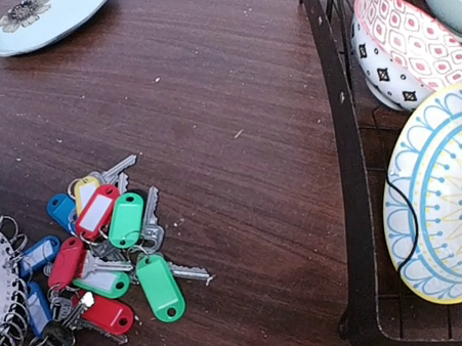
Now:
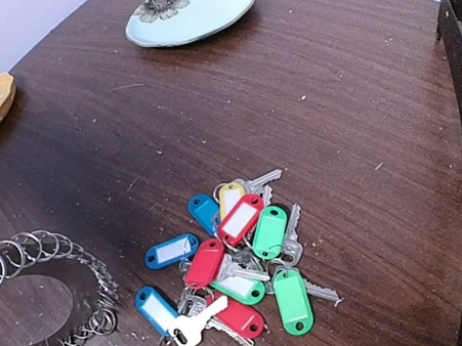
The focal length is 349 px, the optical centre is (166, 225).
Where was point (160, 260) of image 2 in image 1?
[25, 268]
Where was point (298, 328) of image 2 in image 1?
[170, 314]
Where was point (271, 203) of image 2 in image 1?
[127, 190]
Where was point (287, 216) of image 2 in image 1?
[144, 200]
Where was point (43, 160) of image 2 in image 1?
out of view
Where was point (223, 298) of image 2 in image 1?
[88, 295]
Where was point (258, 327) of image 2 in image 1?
[128, 319]
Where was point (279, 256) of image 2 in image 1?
[138, 243]
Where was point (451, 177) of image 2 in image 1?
[320, 132]
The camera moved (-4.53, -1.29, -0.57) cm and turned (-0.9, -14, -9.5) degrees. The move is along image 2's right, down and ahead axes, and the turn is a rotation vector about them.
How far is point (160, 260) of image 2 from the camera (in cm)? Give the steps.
Match in image 1: (25, 268)
Lens distortion: too large to triangulate
Estimated depth ≈ 29.2 cm
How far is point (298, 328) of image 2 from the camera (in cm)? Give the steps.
Match in image 1: (170, 314)
Lens distortion: too large to triangulate
Estimated depth ≈ 22.9 cm
